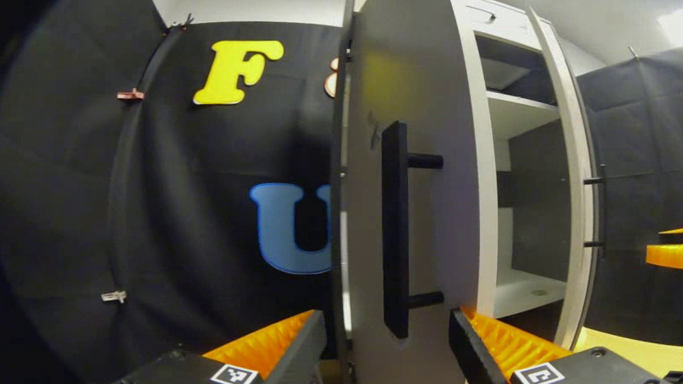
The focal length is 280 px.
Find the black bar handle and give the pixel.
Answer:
(396, 228)

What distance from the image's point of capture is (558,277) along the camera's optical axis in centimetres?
45.7

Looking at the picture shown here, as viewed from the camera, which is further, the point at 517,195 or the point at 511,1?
the point at 511,1

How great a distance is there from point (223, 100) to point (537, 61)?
910 millimetres

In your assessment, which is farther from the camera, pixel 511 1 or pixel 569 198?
pixel 511 1

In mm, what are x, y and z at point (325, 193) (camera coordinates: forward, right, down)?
(841, -51, 5)

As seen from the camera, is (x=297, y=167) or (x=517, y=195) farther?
(x=297, y=167)

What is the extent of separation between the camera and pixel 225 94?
77.6 cm

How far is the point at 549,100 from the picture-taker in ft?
1.547

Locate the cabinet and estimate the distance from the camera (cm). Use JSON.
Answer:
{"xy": [525, 156], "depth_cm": 60.8}

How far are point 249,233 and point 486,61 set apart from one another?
2.775ft

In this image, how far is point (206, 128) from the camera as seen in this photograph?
2.523ft

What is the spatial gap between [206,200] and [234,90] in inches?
15.71

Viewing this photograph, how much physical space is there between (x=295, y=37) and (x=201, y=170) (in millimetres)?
641

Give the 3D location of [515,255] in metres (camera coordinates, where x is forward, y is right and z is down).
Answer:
(0.645, 0.492, 0.218)

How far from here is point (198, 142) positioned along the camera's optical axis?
0.760 metres

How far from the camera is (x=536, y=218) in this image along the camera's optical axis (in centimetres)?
56.3

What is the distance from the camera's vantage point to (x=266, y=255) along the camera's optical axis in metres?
0.784

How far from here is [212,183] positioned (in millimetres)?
763
